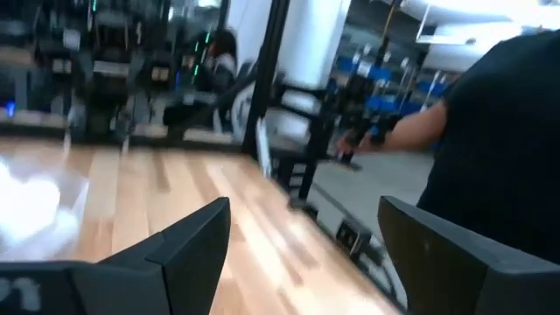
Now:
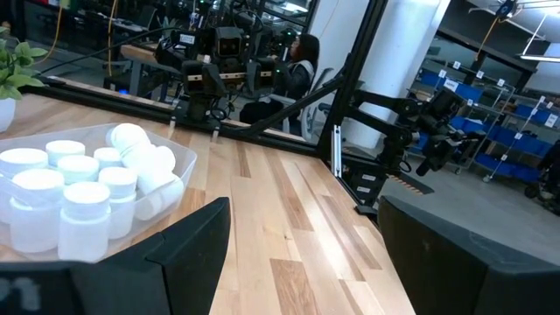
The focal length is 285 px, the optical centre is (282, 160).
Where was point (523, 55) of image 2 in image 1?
[417, 39]
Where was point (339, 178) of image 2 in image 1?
[268, 175]
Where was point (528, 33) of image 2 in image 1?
[418, 20]
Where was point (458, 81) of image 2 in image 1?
[369, 65]
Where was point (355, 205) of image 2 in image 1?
[287, 201]
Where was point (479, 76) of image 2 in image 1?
[386, 59]
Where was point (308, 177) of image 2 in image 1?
[236, 180]
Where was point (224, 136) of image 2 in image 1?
[137, 146]
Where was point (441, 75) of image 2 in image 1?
[354, 60]
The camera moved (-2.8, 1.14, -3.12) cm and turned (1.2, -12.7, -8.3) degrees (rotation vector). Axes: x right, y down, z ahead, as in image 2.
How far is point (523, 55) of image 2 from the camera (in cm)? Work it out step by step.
Match in image 1: (417, 39)
Lens distortion: small
With the camera's turn undone = (417, 39) rotated by (-1.2, 12.7, 8.3) degrees = (522, 57)
Parallax in y = 57 − 55 = 2 px, too small to triangulate
Depth ≈ 380.9 cm
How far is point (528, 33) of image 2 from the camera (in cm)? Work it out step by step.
Match in image 1: (418, 20)
Lens distortion: small
With the camera's turn undone = (418, 20) rotated by (-1.2, 12.7, 8.3) degrees = (527, 35)
Parallax in y = 35 − 33 = 2 px, too small to triangulate
Depth ≈ 376.5 cm
